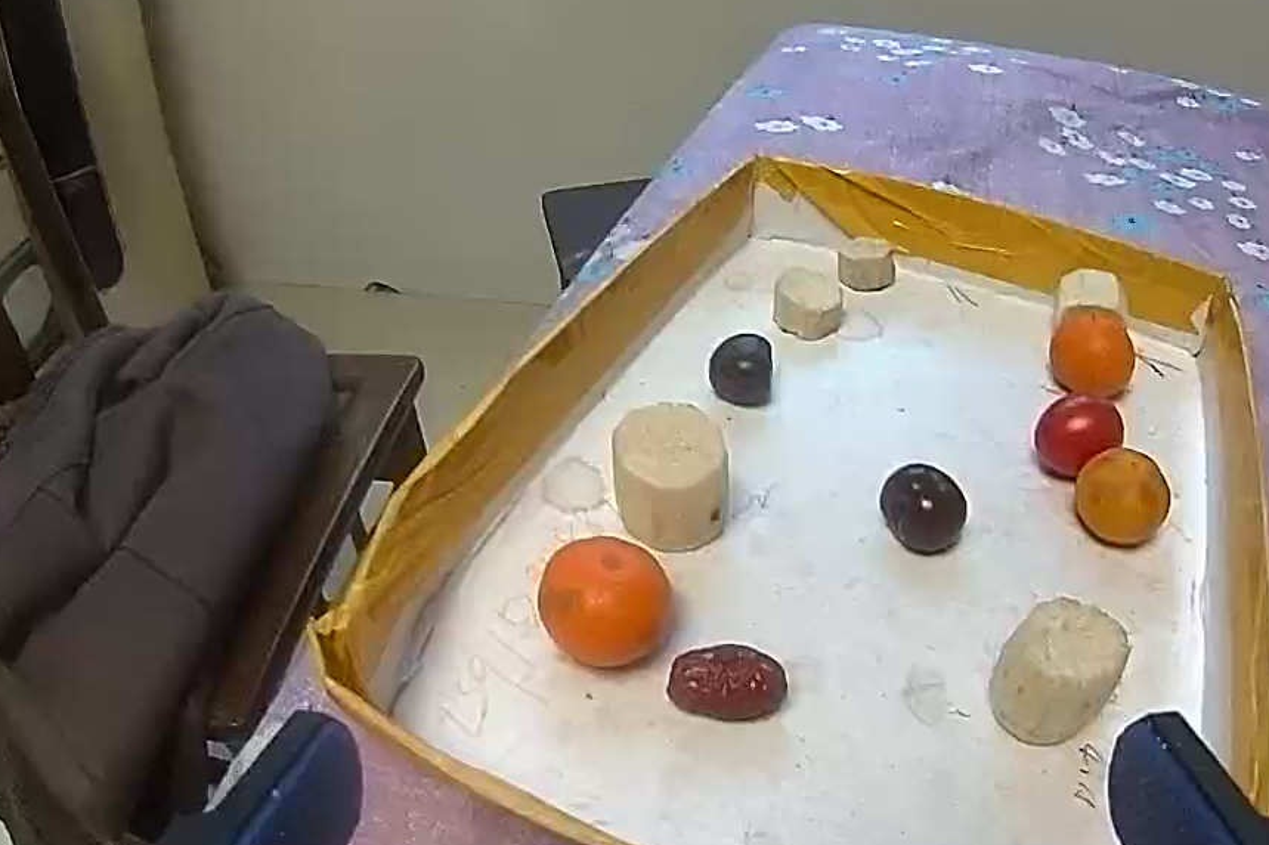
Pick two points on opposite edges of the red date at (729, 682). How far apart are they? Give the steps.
Real size ≈ 3.0 cm
Endpoints: (670, 672), (787, 693)
Size in pixels = √((787 − 670)² + (693 − 672)²) = 119 px
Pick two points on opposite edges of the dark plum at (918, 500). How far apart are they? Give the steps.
Real size ≈ 2.9 cm
Endpoints: (897, 468), (950, 547)
Size in pixels = √((950 − 897)² + (547 − 468)²) = 95 px
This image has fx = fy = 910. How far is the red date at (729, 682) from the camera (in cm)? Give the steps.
Depth = focal length × real size / size in pixels = 910 × 3.0 / 119 = 22.9 cm
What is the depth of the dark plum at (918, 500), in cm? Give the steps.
Depth = focal length × real size / size in pixels = 910 × 2.9 / 95 = 27.8 cm
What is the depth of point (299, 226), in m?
1.773
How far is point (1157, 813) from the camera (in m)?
0.093
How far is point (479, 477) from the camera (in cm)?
26.2
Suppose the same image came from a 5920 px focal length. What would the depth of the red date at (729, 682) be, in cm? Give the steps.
Depth = focal length × real size / size in pixels = 5920 × 3.0 / 119 = 149.2 cm
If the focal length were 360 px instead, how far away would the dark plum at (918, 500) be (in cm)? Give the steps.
Depth = focal length × real size / size in pixels = 360 × 2.9 / 95 = 11.0 cm
